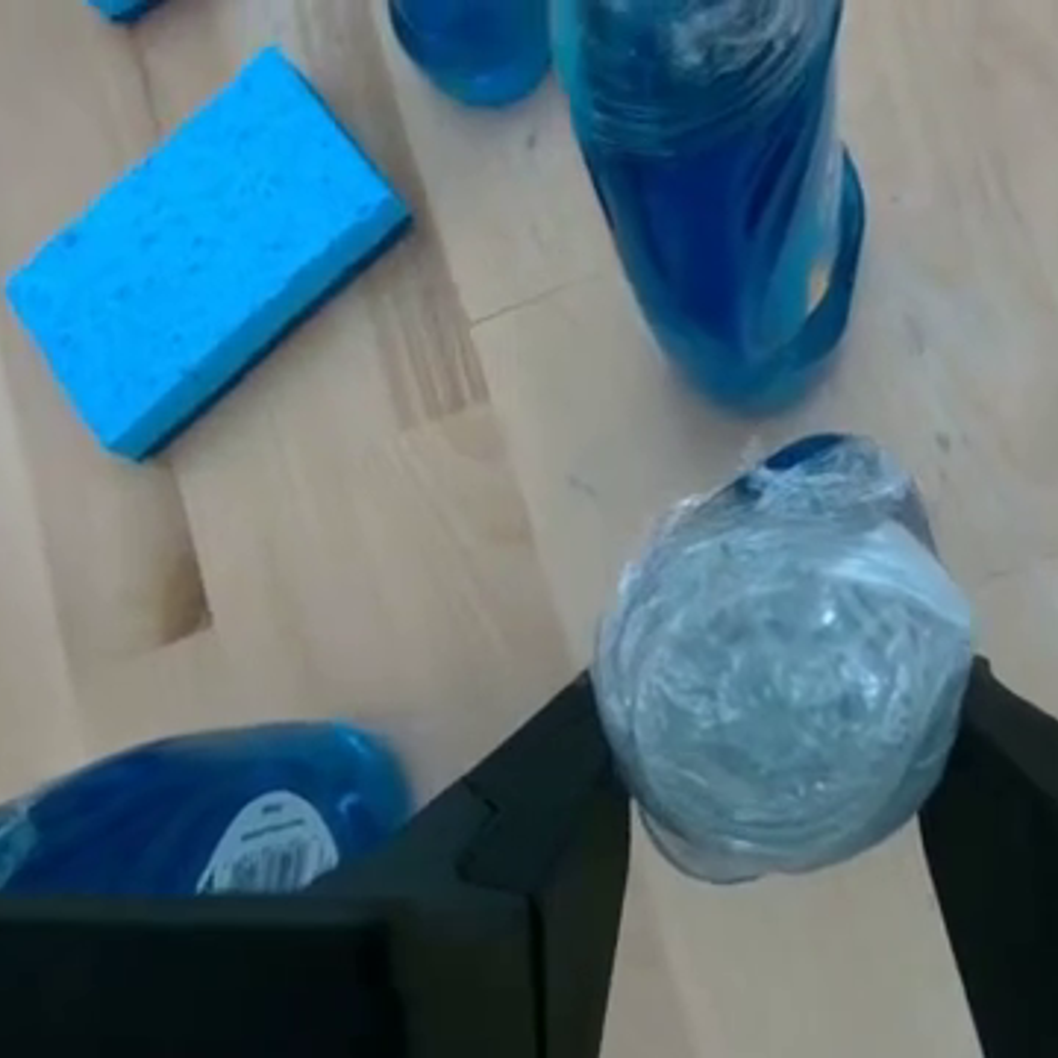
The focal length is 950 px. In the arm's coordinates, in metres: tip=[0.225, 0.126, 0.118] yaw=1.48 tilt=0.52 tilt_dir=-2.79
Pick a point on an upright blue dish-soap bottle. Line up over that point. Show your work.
Upright blue dish-soap bottle: pixel (783, 683)
Going straight down, the gripper lands at: (760, 694)
Gap right in the picture ≈ 0.006 m
Gap up in the picture ≈ 0.002 m
Picture right, in the arm's axes = (cos(yaw), sin(yaw)) = (cos(1.48), sin(1.48)) = (0.091, 0.996)
Picture up, in the arm's axes = (-sin(yaw), cos(yaw)) = (-0.996, 0.091)
Move = gap right * picture right + gap up * picture up = 0.006 * (0.091, 0.996) + 0.002 * (-0.996, 0.091) = (-0.001, 0.006) m
Goal = tip + move = (0.225, 0.126) + (-0.001, 0.006) = (0.224, 0.132) m
Length of the move = sqrt((-0.001)^2 + 0.006^2) = 0.006 m
Lined up to begin with (within 0.02 m)? 0.006 < 0.02, so yes
